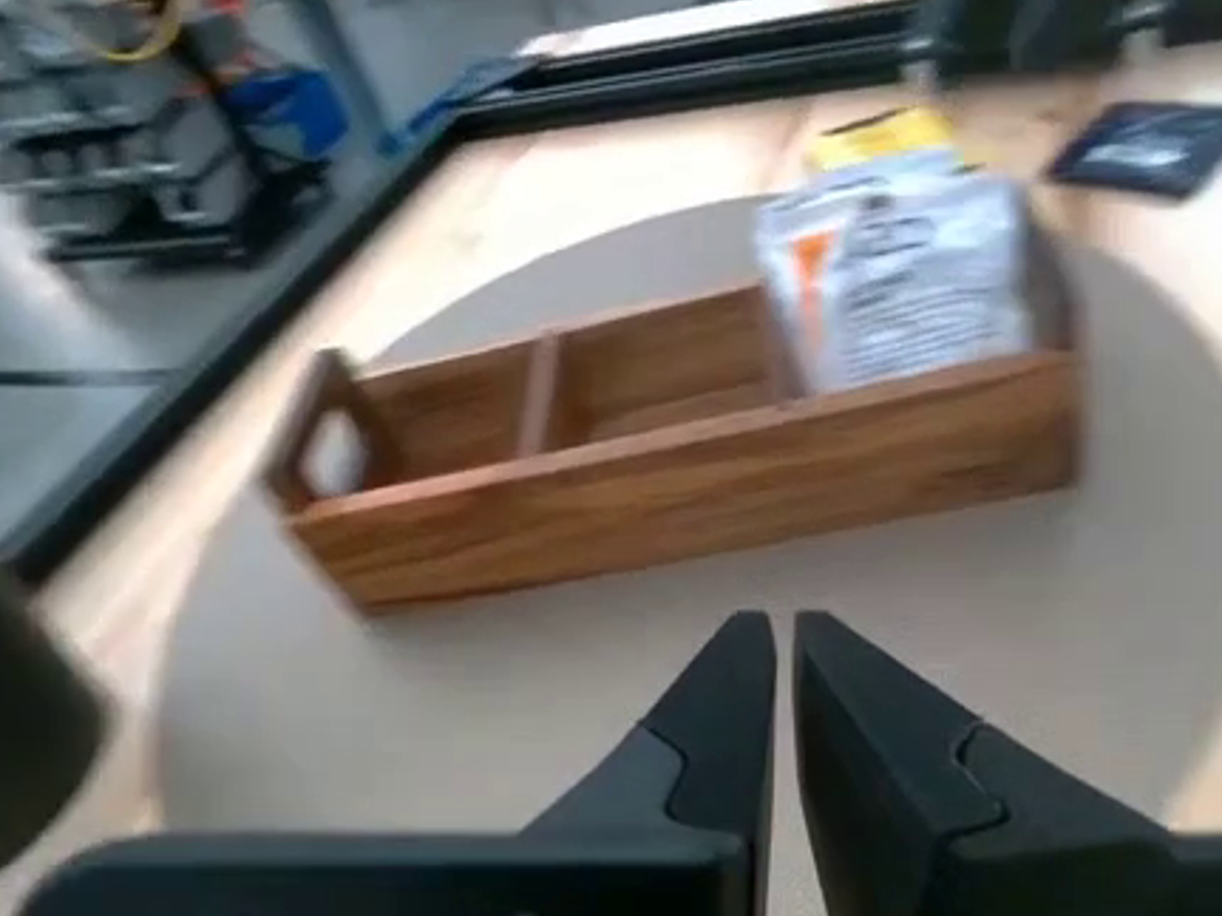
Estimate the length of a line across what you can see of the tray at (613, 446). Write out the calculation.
Real span ≈ 23.6 cm
Opposite edges: (269, 495), (1076, 368)
Span in pixels = √((1076 - 269)² + (495 - 368)²) = 817 px
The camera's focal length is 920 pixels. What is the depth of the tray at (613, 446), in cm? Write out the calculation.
Depth = focal length · real span / span in pixels = 920 · 23.6 / 817 = 26.6 cm
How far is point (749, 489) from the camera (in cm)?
27.2
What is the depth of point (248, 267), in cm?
273.5
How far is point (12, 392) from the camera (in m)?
2.539
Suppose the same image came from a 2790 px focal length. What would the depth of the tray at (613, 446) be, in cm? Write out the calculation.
Depth = focal length · real span / span in pixels = 2790 · 23.6 / 817 = 80.6 cm
